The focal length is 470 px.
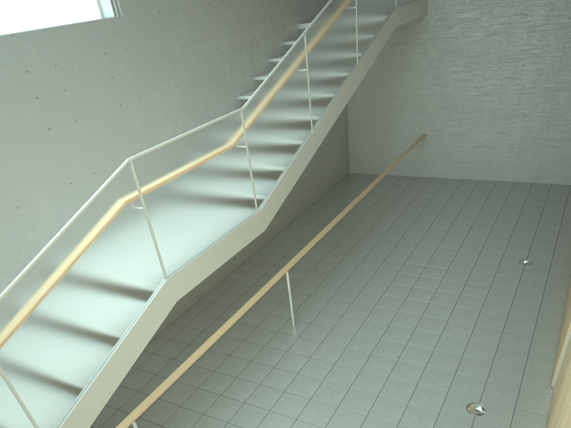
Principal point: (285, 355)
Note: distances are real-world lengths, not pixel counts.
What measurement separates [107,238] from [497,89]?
8151 mm

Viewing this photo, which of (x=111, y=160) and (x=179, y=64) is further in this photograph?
(x=179, y=64)

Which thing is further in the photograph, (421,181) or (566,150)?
(421,181)

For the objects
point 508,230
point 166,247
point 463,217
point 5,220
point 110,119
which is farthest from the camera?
point 463,217

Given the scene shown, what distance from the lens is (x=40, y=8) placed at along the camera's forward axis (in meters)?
4.23

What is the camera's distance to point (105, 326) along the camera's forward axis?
12.0 feet

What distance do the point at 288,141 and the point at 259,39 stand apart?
2755 millimetres

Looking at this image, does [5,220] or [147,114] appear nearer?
[5,220]

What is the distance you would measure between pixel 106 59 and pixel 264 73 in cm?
302

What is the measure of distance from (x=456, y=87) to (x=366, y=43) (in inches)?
122

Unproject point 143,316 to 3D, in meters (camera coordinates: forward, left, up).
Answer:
(3.96, 1.19, 0.33)

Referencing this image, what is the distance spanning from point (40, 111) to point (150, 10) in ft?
6.19

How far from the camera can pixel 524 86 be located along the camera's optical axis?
325 inches

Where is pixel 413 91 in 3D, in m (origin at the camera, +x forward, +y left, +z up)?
(9.15, -2.47, 5.12)

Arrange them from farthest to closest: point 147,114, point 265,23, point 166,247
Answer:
point 265,23
point 147,114
point 166,247

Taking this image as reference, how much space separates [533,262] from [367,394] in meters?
3.65

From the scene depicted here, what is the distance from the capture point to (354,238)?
8072 mm

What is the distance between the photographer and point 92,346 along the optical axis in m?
3.59

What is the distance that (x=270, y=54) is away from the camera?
23.7 ft

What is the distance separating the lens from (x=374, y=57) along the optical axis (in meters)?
6.82

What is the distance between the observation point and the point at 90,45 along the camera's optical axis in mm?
4672

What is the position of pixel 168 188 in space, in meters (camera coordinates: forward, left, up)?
(3.91, 0.96, 1.38)

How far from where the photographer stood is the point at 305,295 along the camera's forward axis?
681 centimetres
